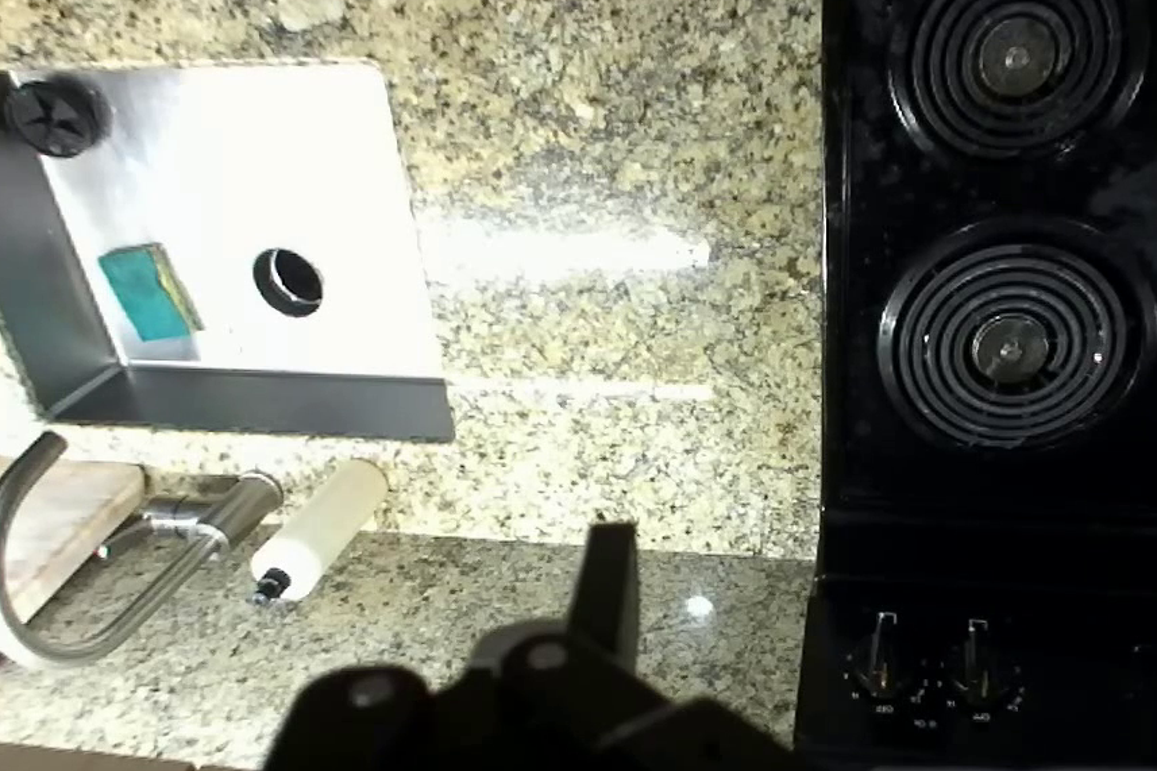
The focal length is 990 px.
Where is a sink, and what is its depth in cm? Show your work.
Location: (246, 219)
Edges: (169, 68), (177, 429)
Apparent span = √((177 - 169)² + (429 - 68)²) = 361 px
Physical span ≈ 36.4 cm
Distance = focal length × physical span / apparent span = 990 × 36.4 / 361 = 99.8 cm
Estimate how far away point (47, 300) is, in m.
1.021
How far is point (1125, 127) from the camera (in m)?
0.729
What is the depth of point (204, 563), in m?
1.049
